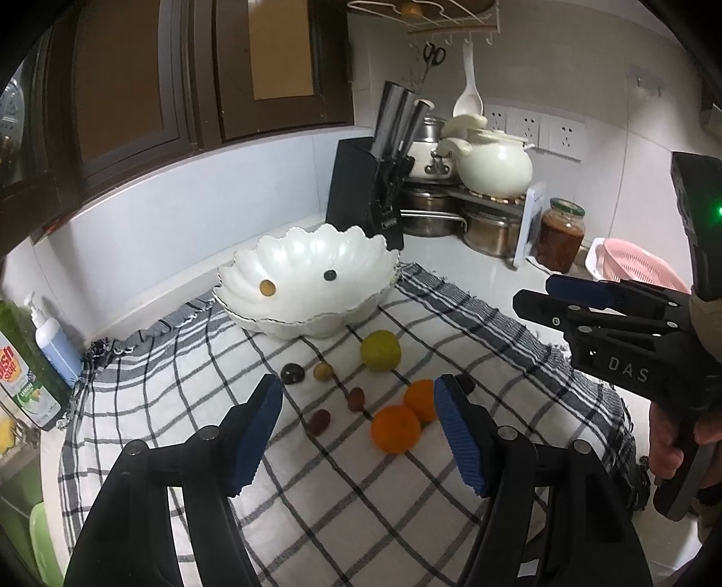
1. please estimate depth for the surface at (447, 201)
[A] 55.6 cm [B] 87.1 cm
A
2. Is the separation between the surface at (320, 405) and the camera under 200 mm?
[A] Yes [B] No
B
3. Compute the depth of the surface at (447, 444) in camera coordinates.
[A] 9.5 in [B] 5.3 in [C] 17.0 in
A
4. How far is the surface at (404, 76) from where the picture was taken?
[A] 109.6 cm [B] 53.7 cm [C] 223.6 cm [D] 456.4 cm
B
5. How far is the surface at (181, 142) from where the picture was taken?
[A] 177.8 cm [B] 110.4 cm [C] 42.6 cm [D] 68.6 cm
C
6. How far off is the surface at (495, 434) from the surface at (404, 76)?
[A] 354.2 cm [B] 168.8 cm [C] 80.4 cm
C
